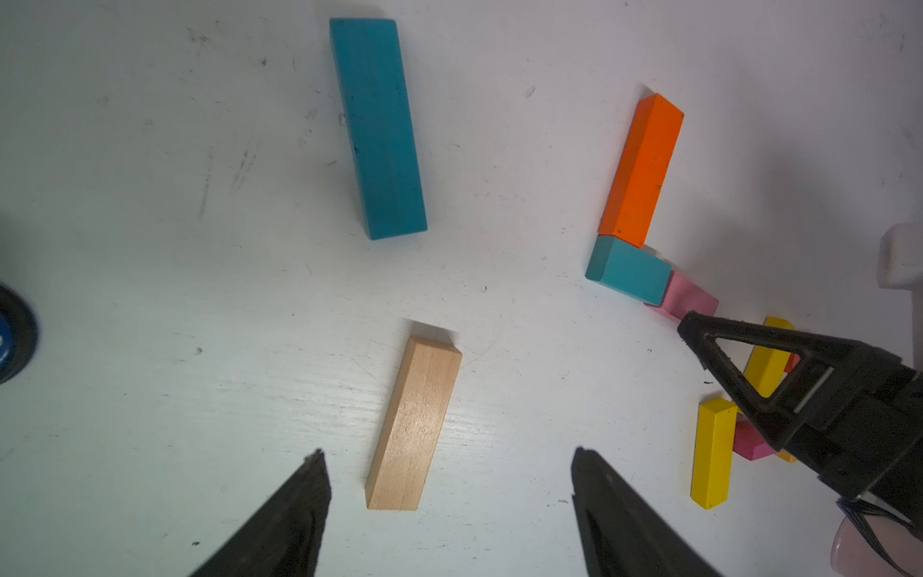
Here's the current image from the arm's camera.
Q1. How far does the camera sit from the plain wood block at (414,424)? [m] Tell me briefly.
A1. Maybe 0.175 m.

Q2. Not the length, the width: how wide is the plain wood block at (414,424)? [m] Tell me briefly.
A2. Best guess: 0.032 m.

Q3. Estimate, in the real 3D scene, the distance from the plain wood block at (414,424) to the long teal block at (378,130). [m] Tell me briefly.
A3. That's roughly 0.140 m.

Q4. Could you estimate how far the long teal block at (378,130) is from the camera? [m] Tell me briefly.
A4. Roughly 0.148 m from the viewpoint.

